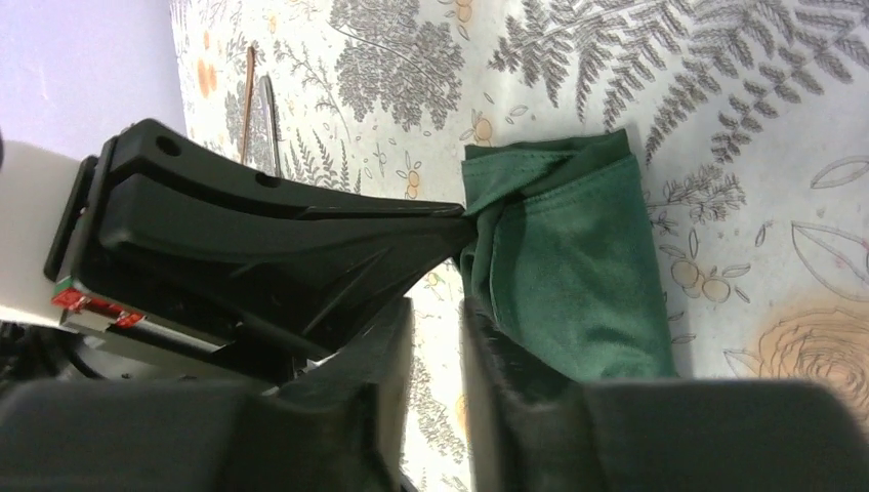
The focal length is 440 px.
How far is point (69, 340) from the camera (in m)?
0.149
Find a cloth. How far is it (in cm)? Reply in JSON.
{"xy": [560, 263], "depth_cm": 16.8}
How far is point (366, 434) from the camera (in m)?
0.072
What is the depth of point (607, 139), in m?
0.152
